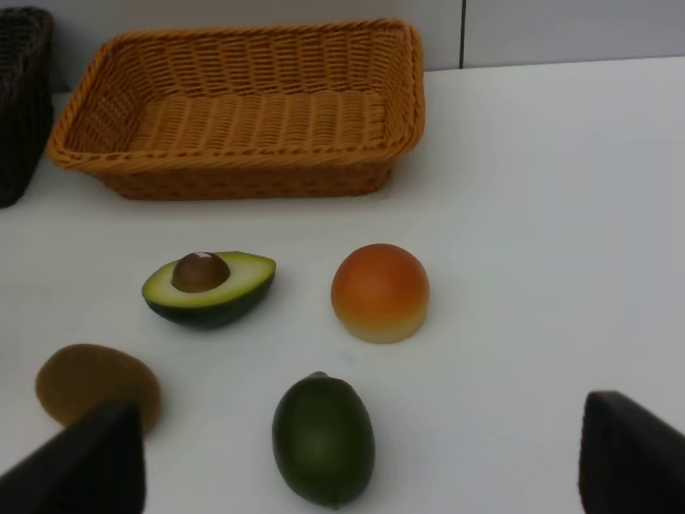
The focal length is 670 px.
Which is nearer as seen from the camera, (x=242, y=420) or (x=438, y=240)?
(x=242, y=420)

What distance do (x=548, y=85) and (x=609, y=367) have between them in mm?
319

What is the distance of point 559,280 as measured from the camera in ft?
1.601

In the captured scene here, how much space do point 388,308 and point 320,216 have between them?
0.474ft

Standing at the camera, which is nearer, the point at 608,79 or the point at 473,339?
the point at 473,339

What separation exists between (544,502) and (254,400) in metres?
0.184

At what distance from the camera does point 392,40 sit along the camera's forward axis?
62.7 cm

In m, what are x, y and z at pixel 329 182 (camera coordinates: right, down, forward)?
(-0.010, -0.060, 0.541)

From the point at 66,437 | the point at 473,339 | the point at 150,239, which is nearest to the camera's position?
the point at 66,437

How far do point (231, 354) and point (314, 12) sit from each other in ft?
1.192

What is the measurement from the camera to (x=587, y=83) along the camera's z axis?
65.0 cm

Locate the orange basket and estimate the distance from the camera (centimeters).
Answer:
(243, 113), 66.0 centimeters

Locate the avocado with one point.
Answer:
(211, 286)

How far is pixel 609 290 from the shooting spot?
0.479m

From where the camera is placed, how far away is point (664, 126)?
23.60 inches

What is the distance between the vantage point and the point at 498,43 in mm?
670

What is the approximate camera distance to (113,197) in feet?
1.901

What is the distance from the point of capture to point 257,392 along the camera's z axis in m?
0.438

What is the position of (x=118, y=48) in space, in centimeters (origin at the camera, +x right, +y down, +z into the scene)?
(-20.9, -19.5, 63.5)

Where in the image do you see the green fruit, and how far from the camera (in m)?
(325, 438), 0.351 m
